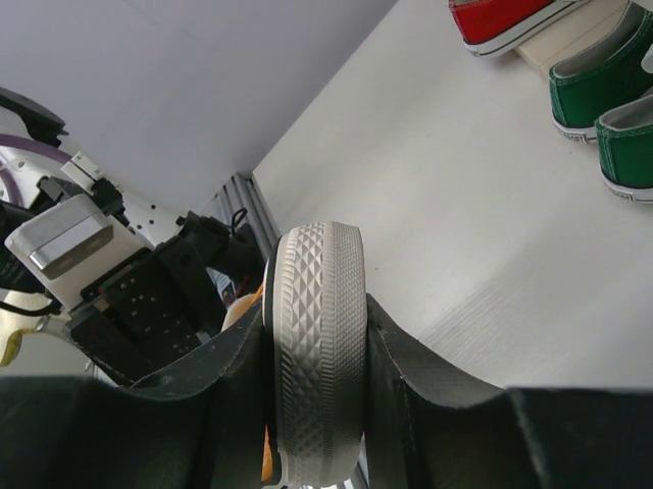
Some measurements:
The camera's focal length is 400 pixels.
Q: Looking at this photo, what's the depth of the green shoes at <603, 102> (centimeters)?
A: 31.8 centimeters from the camera.
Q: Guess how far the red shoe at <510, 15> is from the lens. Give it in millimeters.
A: Roughly 438 millimeters.
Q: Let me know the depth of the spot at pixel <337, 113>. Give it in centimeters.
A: The depth is 73.5 centimeters.
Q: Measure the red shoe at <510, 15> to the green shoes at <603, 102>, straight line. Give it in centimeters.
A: Straight line: 18.6 centimeters.
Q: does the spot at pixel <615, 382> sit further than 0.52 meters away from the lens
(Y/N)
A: N
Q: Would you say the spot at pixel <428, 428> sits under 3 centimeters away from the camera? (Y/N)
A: N
